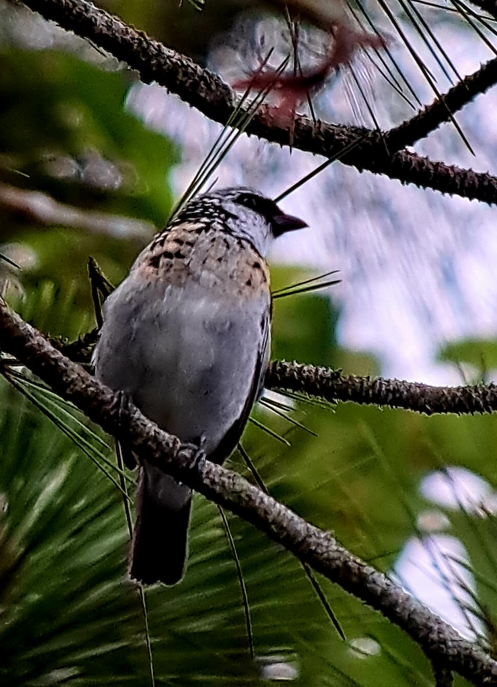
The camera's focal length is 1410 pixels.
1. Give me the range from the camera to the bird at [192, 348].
48.1 centimeters
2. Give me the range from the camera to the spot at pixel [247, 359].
49.0 centimeters
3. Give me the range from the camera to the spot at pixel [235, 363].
48.8 centimeters
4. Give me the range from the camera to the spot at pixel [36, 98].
62.5 centimeters
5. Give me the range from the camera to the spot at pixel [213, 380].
49.5 centimeters
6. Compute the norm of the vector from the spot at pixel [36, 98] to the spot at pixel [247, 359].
20.0 centimeters
